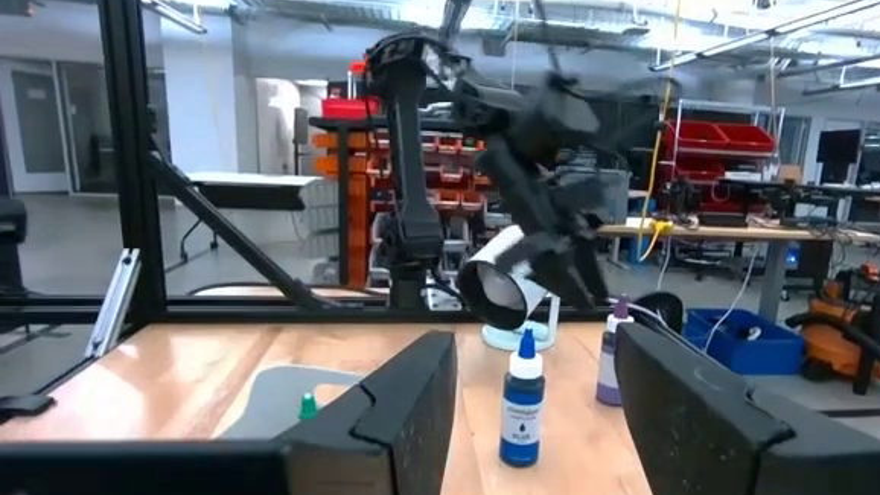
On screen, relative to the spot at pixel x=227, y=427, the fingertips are higher.
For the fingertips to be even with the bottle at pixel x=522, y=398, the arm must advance 229mm.
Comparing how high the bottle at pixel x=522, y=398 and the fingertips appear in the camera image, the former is lower.
